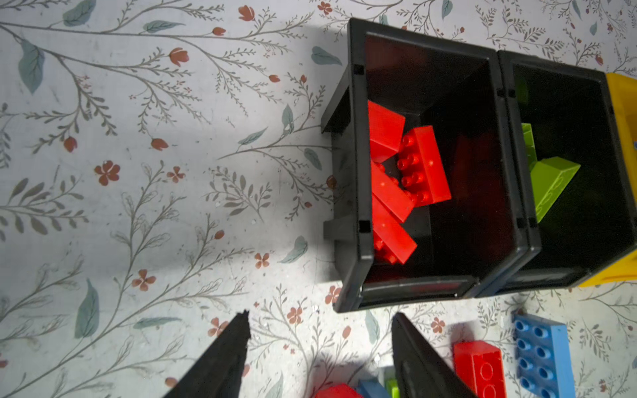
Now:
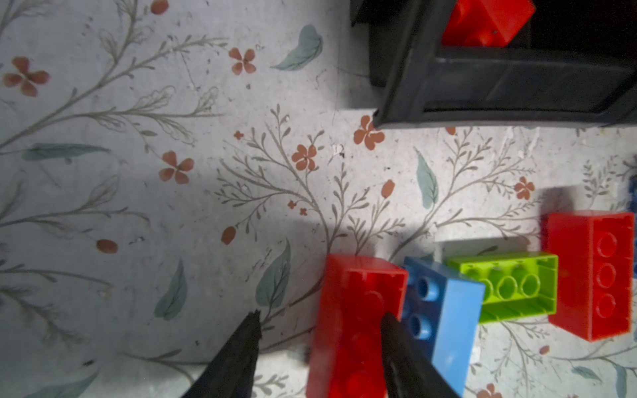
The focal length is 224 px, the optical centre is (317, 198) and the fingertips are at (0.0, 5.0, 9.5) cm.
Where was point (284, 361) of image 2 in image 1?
out of view
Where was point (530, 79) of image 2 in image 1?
[414, 289]
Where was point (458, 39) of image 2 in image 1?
[378, 259]
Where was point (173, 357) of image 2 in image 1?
out of view
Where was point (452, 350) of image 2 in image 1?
out of view
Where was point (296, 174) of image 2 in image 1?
[289, 326]
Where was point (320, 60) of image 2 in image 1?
[306, 255]
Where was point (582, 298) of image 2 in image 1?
out of view
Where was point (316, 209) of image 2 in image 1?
[300, 349]
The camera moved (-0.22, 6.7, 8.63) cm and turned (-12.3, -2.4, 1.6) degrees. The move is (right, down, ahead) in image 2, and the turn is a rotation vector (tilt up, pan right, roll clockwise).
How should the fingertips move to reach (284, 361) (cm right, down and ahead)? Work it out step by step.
Same point in image 1: out of view, so can't triangulate
Estimated depth ≈ 11.2 cm
Right of the camera ≈ -1.7 cm
Down from the camera ≈ 7.6 cm
Offset = (right, down, depth) - fingertips = (-1.7, 7.6, 11.2) - (0.0, 5.0, 9.5) = (-1.7, 2.6, 1.7) cm
Would closing now pinch that exact spot? no
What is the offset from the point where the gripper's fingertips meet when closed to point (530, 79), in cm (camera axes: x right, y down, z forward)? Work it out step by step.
Same point in image 1: (414, 289)
Lens distortion: small, but non-square pixels can throw off triangulation
Estimated depth ≈ 8.6 cm
Right of the camera ≈ 8.2 cm
Down from the camera ≈ -4.3 cm
Offset = (right, down, depth) - fingertips = (8.2, -4.3, 8.6) - (0.0, 5.0, 9.5) = (8.2, -9.3, -0.9) cm
Would closing now pinch that exact spot? no
